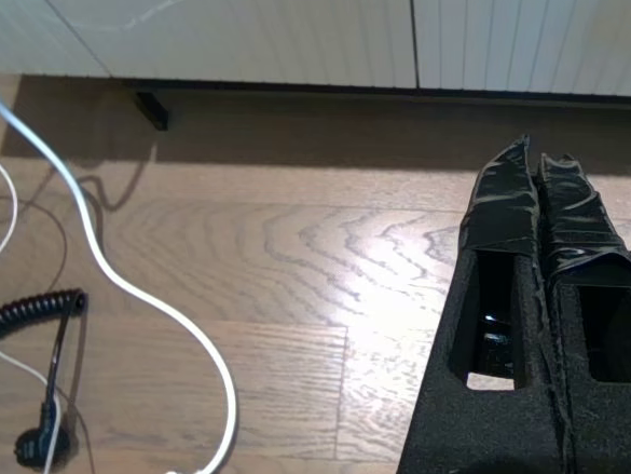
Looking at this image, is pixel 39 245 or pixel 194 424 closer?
pixel 194 424

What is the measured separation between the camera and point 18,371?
801 mm

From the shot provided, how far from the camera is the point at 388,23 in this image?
58.4 cm

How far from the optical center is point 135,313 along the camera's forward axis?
2.595 ft

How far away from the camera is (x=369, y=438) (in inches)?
27.93

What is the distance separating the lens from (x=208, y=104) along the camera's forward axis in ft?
2.809

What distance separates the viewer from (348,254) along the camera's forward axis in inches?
30.47

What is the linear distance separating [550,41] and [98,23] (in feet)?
1.262

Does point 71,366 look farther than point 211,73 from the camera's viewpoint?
Yes

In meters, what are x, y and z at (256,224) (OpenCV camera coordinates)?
(-0.060, -0.015, 0.801)

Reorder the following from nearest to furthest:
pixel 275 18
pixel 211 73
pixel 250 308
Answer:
pixel 275 18 → pixel 211 73 → pixel 250 308

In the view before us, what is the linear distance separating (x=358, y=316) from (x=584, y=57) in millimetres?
348

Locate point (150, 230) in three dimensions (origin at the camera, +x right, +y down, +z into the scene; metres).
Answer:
(-0.172, -0.008, 0.818)

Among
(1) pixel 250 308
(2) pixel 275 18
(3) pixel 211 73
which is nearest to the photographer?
(2) pixel 275 18

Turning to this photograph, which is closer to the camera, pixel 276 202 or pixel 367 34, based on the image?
pixel 367 34

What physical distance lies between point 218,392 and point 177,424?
49 mm

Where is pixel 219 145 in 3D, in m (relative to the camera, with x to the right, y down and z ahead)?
(-0.103, -0.105, 0.838)

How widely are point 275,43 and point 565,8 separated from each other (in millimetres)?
255

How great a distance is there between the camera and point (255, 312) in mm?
770

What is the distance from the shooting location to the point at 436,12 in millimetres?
557

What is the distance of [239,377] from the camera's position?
75.1cm

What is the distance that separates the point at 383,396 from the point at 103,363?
289 mm

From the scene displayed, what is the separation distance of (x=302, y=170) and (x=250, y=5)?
25.8 cm
